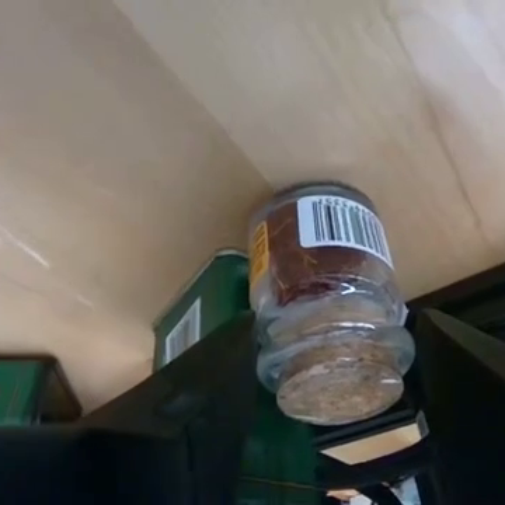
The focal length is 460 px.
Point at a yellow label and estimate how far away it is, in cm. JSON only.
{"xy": [260, 237], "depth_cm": 12.3}
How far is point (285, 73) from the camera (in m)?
0.108
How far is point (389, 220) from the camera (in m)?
0.147
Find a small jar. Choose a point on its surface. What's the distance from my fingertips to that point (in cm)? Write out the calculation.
Where the fingertips would meet: pixel (338, 330), depth ≈ 10.9 cm
Small jar: pixel (328, 303), depth ≈ 10.3 cm
Ahead = object depth - fingertip depth = 10.3 - 10.9 = -0.6 cm
Right of the fingertips ≈ -0.3 cm
Down from the fingertips ≈ -0.7 cm
Total distance = √(ahead² + right² + down²) = √((-0.6)² + (-0.3)² + (-0.7)²) = 1.0 cm
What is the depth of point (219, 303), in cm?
13.2
